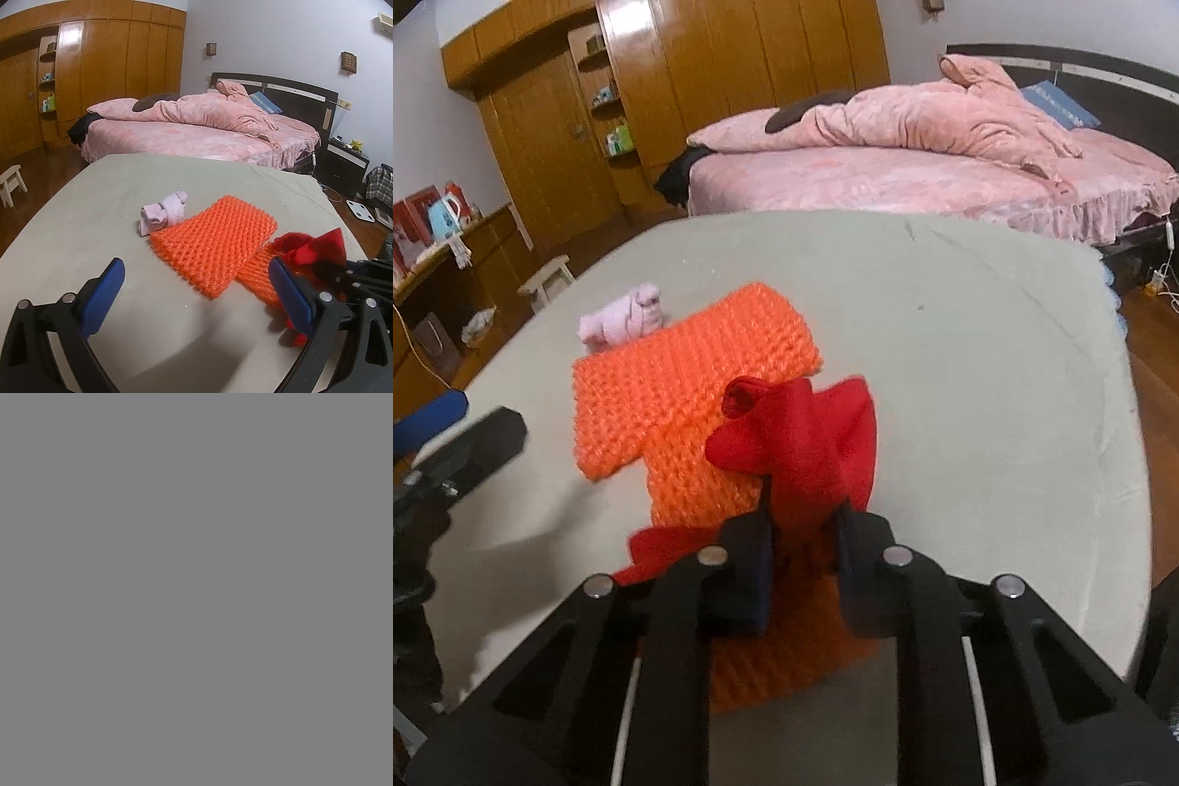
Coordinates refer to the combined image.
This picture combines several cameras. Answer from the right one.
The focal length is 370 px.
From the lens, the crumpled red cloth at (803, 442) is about 10.1 cm away.
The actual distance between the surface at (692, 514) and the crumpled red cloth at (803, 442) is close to 7.2 cm.
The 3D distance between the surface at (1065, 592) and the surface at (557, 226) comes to 390.0 cm.
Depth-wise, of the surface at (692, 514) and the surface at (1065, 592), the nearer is the surface at (1065, 592).
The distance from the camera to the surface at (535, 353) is 30.8 cm.
